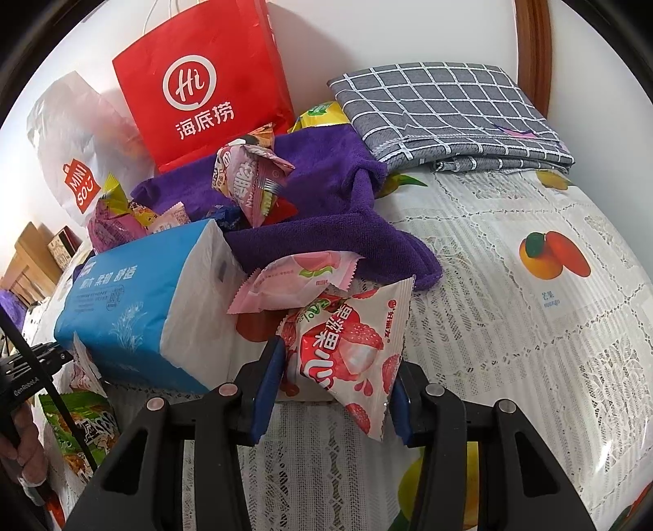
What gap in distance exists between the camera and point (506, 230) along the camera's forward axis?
162 millimetres

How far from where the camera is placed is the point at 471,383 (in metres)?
0.102

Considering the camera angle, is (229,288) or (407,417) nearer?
(407,417)

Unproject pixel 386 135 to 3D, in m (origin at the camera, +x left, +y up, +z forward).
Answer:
(-0.054, 0.142, 0.219)

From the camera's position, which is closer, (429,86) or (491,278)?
(491,278)

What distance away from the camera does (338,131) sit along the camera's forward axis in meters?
0.265

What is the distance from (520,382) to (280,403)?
124 millimetres

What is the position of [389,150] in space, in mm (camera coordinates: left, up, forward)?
(-54, 121, 214)

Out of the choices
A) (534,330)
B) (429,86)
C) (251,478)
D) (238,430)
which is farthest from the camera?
(429,86)

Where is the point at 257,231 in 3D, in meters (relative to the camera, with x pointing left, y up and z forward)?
(0.046, 0.028, 0.148)

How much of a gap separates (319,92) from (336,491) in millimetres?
471

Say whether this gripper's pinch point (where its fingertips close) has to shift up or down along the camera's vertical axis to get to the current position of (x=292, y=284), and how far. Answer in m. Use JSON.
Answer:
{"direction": "up", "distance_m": 0.033}

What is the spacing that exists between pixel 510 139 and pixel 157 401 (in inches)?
15.09

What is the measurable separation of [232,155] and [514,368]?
214mm

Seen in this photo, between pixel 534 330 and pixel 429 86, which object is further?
pixel 429 86

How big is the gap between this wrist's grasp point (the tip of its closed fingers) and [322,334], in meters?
0.029

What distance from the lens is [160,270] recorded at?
0.104m

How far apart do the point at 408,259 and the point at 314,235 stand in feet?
0.182

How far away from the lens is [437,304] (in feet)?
0.442

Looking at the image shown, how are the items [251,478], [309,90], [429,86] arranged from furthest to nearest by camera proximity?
[309,90] → [429,86] → [251,478]

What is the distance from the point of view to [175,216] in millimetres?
219

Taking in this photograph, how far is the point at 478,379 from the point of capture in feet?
0.336

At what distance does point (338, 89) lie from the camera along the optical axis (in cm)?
28.6

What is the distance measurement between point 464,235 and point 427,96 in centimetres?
24.9

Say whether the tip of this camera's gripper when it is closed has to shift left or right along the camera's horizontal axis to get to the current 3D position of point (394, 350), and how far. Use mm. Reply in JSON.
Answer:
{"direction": "right", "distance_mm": 22}

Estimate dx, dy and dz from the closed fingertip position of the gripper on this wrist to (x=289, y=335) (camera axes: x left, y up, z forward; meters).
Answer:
(0.021, 0.009, -0.014)

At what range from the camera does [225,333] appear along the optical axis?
5.14 inches
